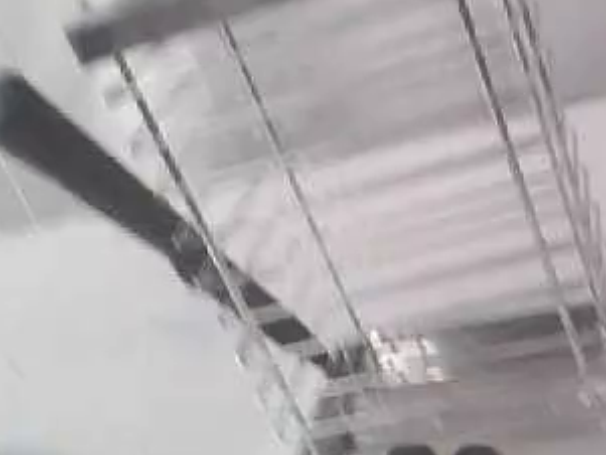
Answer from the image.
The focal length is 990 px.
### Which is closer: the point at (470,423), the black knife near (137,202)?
I'd say the black knife near (137,202).

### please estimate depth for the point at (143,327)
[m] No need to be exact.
That's 0.65 metres.

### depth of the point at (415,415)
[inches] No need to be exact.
Looks like 18 inches.

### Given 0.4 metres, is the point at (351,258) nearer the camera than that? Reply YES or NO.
NO

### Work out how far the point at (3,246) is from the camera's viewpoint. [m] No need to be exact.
I'd say 0.88 metres.

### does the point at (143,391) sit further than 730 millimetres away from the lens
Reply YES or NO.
NO

